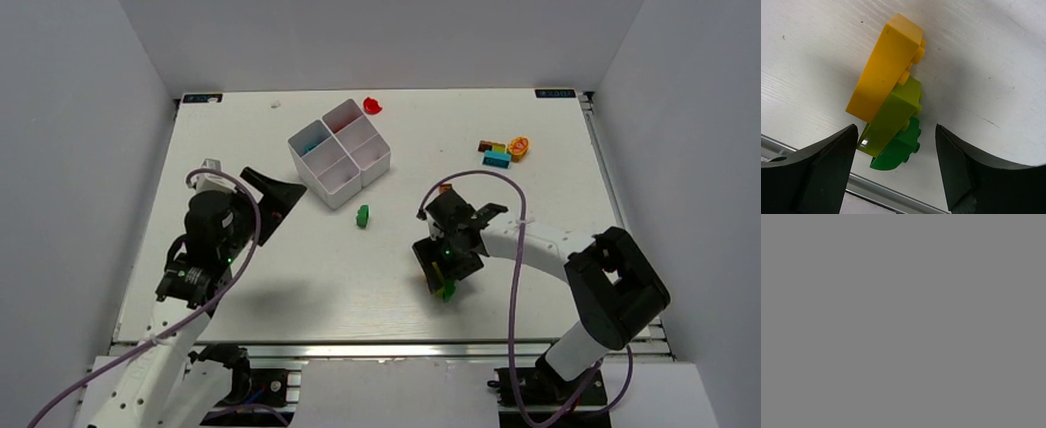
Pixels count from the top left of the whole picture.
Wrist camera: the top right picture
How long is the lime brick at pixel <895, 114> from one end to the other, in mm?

Around 68 millimetres, longest side.

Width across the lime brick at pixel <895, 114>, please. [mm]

My estimate is 19 millimetres.

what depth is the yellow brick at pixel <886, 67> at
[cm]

About 9.3 centimetres.

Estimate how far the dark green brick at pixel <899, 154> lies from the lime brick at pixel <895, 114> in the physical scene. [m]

They're about 0.039 metres apart.

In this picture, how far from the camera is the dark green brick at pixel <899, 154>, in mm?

Its depth is about 133 millimetres.

